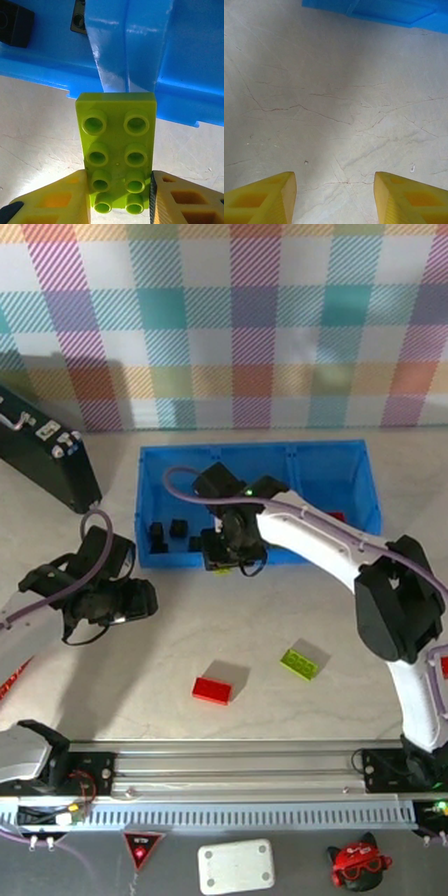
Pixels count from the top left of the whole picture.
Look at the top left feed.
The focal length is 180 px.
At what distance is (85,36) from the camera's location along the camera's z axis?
157mm

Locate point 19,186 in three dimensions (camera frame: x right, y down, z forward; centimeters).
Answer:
(-10.9, 8.8, 21.9)

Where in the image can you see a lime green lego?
(116,149)

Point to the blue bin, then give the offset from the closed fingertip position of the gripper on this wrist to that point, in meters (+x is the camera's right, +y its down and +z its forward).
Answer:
[204,56], offset (0.067, -0.079, 0.047)

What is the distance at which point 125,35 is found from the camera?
7.2 cm

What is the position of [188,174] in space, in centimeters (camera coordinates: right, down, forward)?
(7.1, 5.8, 16.7)

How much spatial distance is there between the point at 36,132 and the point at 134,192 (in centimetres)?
14.5

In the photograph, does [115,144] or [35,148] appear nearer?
[115,144]

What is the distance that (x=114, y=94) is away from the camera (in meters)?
0.08

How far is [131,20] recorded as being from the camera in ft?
0.22

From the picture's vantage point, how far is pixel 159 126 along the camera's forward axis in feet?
0.54

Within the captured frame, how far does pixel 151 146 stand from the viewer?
0.256 feet

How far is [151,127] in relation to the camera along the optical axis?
2.93 inches

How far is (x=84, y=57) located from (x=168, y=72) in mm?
72

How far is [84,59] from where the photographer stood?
16.1 centimetres

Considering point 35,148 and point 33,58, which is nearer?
point 33,58

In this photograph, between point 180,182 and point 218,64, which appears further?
point 218,64

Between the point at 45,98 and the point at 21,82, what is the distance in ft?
0.10

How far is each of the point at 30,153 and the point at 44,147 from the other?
2.0cm
